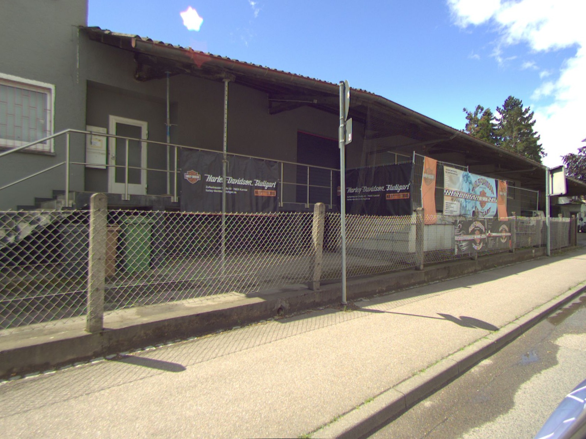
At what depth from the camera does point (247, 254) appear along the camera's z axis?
9.93 meters

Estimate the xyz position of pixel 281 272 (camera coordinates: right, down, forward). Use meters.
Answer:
(-0.23, 1.04, 7.44)

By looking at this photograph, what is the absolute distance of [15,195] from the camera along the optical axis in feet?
23.4

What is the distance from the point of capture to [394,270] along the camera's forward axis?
8033mm

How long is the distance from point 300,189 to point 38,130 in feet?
25.4

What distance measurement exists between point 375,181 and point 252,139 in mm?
3880

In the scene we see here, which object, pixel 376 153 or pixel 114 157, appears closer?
pixel 114 157

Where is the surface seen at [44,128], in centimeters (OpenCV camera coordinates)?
(-531, -187, 766)

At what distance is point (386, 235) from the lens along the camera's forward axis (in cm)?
999

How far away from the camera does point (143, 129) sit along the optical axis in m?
9.32

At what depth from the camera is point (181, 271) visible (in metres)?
7.16

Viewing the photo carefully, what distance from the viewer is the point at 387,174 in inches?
391

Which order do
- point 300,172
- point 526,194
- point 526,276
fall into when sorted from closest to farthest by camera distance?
1. point 526,276
2. point 300,172
3. point 526,194

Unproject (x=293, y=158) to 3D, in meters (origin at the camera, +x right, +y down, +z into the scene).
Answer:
(0.02, -1.95, 12.17)

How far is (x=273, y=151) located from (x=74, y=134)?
5623 millimetres

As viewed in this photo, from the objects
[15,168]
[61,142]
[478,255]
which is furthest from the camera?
[478,255]

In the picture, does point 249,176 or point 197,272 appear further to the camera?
point 249,176

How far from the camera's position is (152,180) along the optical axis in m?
9.49

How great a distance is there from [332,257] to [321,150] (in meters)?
5.09

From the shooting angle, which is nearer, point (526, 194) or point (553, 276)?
point (553, 276)

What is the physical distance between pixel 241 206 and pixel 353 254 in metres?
3.85

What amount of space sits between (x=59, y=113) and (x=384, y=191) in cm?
800

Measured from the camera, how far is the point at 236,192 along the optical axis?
8.72m
